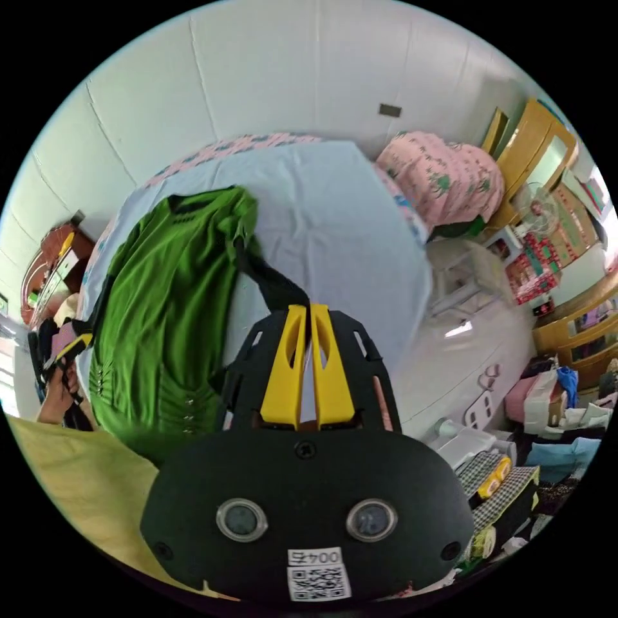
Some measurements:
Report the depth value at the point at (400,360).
29.2 cm
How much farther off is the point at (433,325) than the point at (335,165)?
65.1 cm
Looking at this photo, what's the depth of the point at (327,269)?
34.4 cm
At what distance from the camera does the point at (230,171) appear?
47.4 cm
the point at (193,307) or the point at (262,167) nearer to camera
the point at (193,307)
